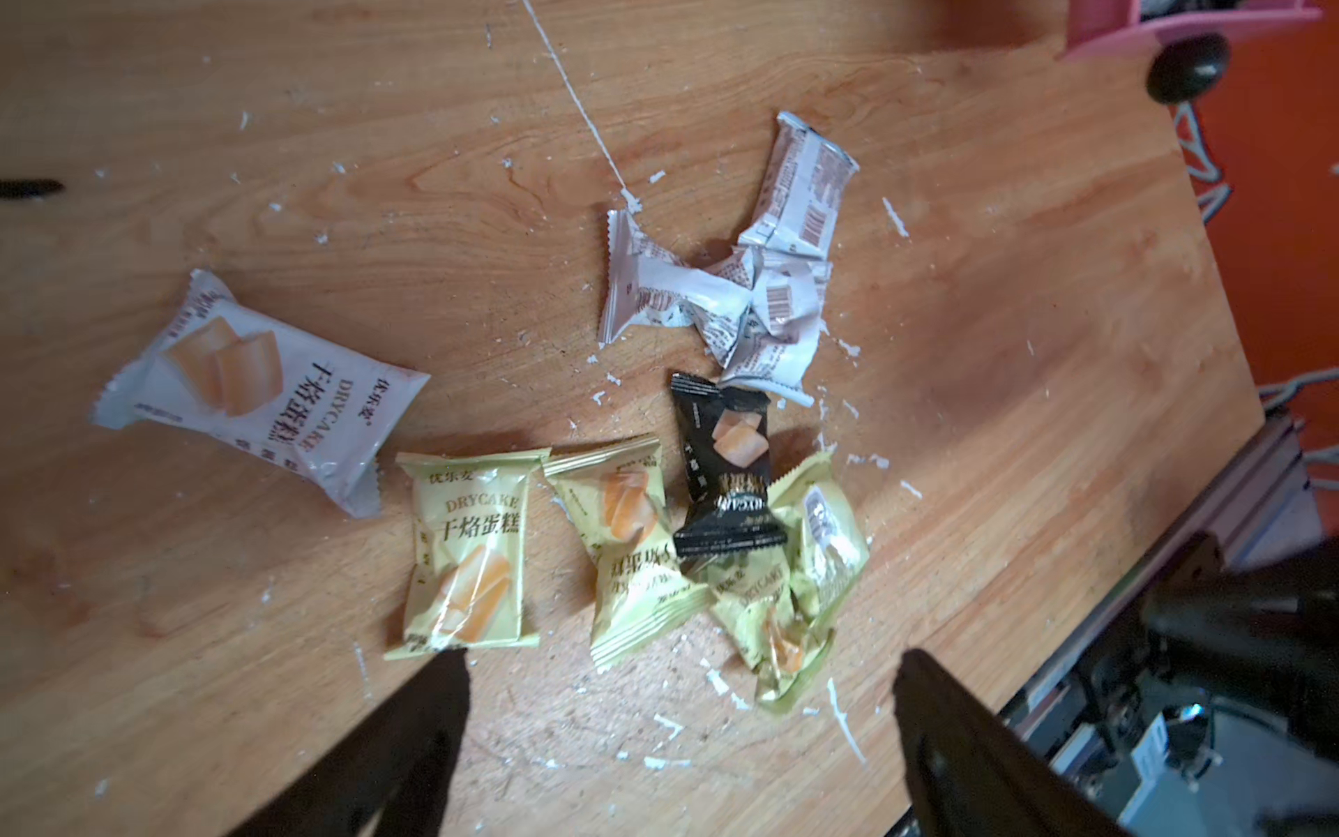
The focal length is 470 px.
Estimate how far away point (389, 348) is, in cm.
18.6
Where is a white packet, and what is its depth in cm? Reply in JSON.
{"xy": [234, 376], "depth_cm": 15.5}
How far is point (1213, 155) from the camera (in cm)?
47.4
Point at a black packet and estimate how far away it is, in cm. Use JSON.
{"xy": [727, 451], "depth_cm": 20.8}
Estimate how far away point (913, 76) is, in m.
0.308
